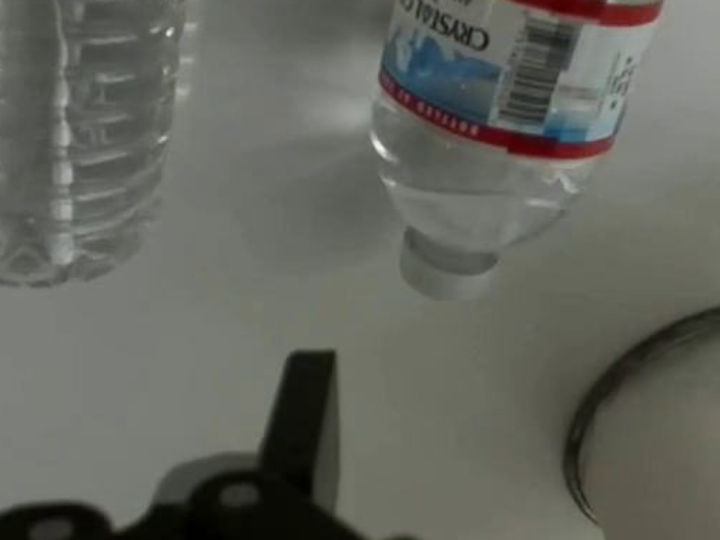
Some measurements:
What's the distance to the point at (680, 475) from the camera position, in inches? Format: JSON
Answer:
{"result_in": 13.5}
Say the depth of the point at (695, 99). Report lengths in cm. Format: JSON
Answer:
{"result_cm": 32.2}
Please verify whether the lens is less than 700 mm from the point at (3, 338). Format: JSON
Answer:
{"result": true}
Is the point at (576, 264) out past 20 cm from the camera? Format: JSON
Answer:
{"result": true}
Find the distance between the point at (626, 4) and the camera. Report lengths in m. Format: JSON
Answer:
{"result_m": 0.232}
